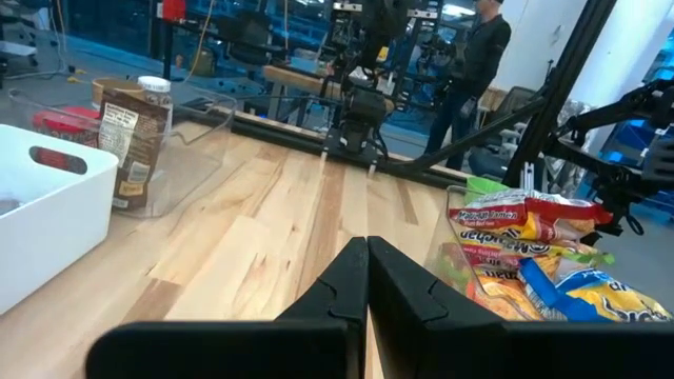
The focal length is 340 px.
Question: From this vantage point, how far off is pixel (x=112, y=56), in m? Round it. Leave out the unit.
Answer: 4.55

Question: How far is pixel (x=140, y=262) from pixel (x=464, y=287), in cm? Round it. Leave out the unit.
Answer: 31

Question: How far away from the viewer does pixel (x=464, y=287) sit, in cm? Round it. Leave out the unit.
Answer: 31

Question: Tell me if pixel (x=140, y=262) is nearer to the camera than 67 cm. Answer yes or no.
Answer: yes

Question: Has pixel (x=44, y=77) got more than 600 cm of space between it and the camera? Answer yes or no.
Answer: no

